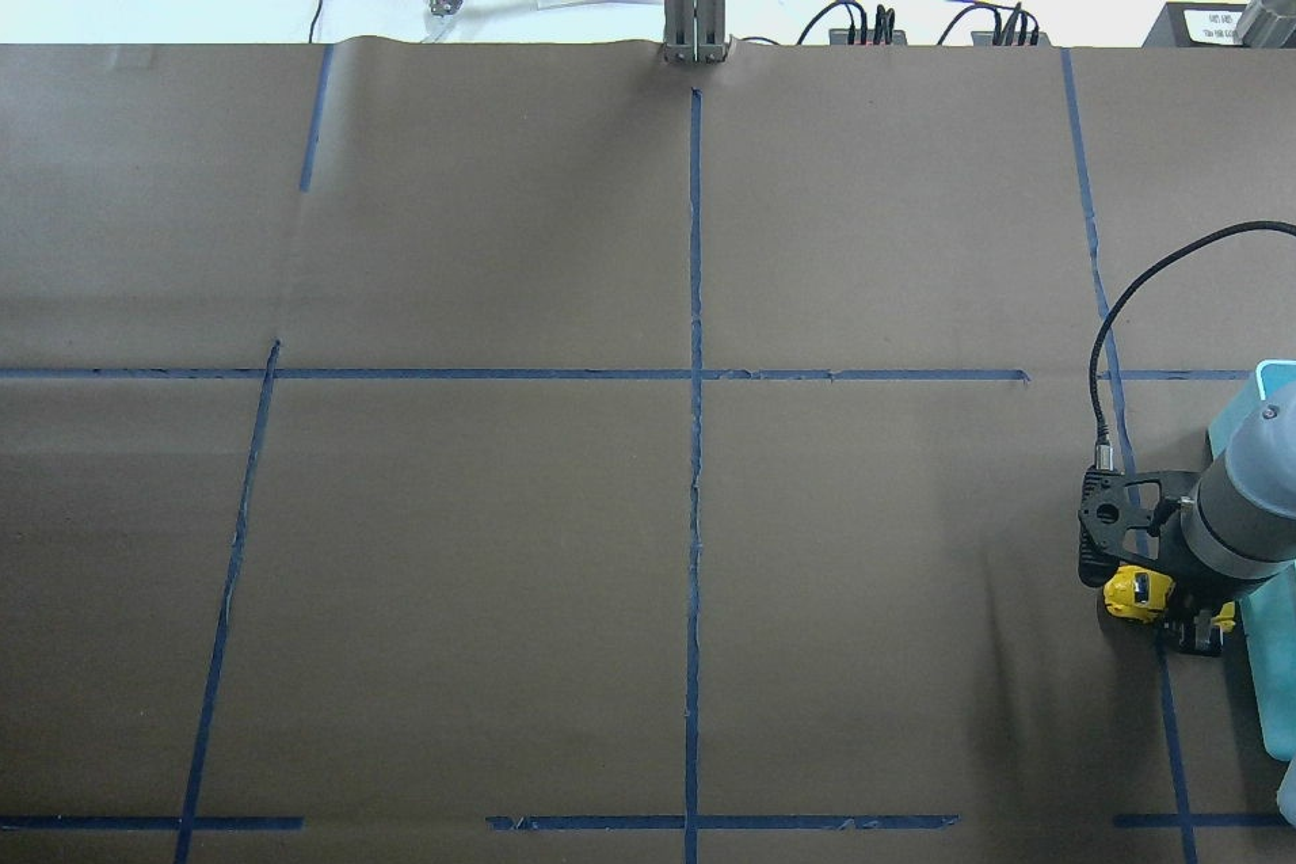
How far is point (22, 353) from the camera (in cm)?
89.7
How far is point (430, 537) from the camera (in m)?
0.839
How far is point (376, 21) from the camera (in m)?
1.190
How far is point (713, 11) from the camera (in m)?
0.977
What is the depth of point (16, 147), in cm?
98.2
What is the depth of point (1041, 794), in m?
0.768
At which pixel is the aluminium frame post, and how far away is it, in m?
(693, 30), 0.990 m
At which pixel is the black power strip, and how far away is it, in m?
(1025, 30), 1.128 m
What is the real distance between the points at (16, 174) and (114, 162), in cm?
10.1
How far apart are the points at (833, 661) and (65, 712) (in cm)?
63.8
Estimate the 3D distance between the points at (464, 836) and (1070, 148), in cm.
88.3
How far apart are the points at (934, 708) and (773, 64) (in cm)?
69.7
